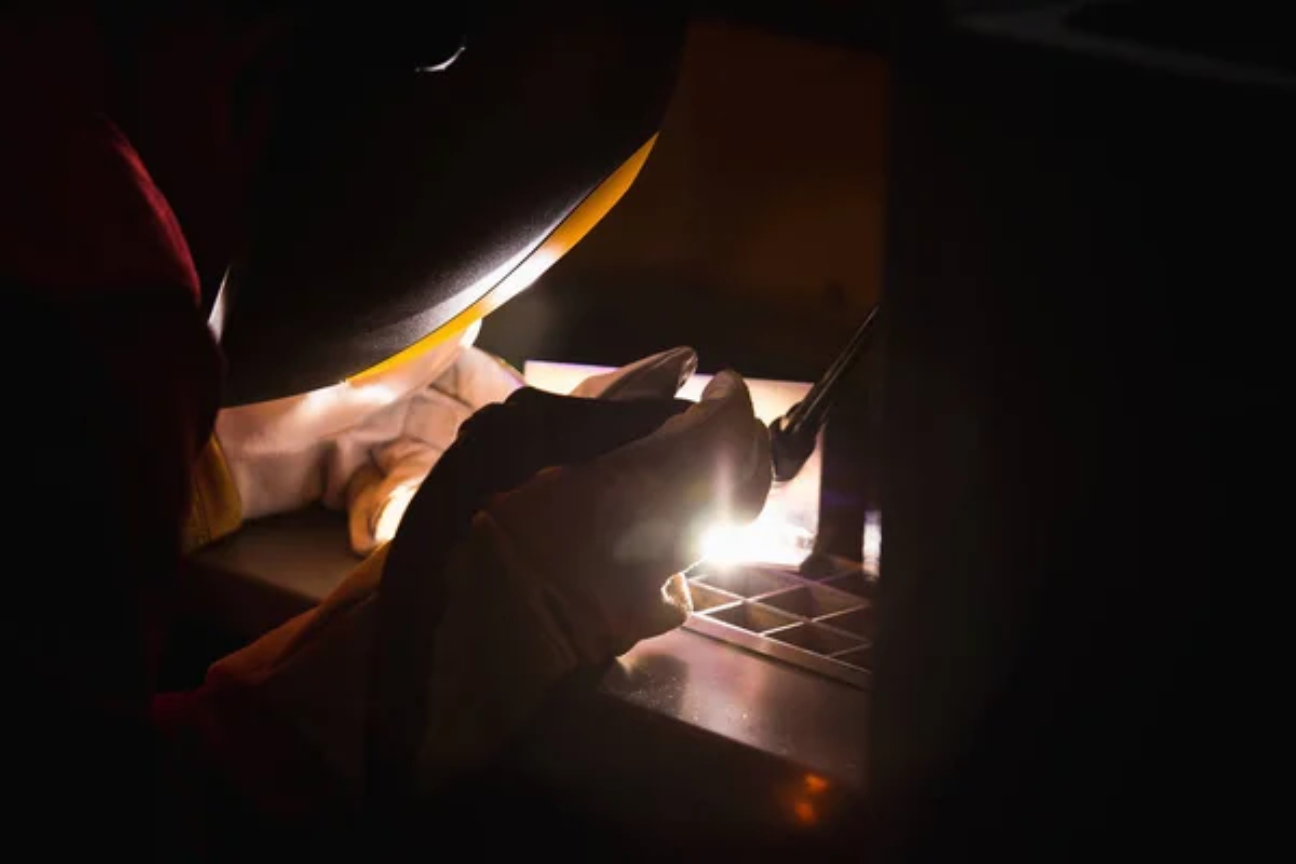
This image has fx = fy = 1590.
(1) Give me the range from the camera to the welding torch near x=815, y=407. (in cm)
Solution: Around 91.4 centimetres.
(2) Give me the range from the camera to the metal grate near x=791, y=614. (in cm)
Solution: Around 95.4 centimetres.
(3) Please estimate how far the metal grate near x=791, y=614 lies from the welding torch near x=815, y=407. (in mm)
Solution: I get 131 millimetres.
